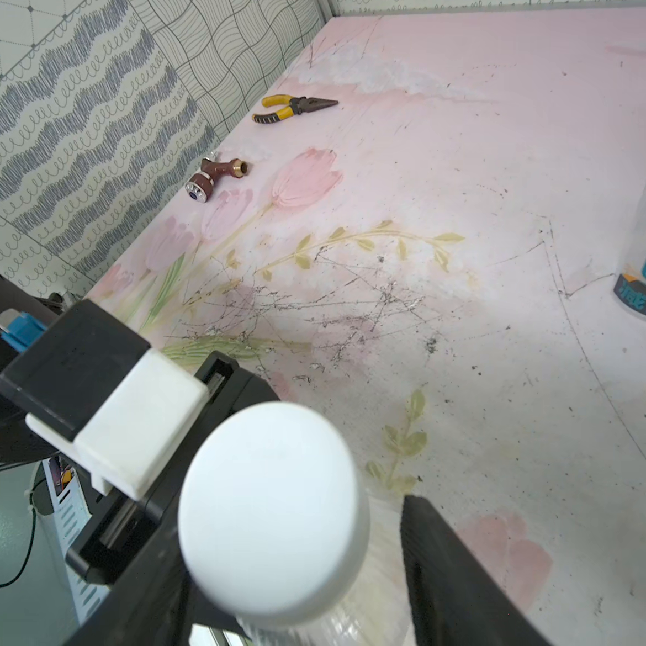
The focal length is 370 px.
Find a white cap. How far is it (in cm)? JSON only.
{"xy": [272, 502], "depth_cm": 6.9}
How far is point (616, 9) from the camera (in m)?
0.427
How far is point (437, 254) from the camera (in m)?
0.378
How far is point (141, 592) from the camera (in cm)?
6.6
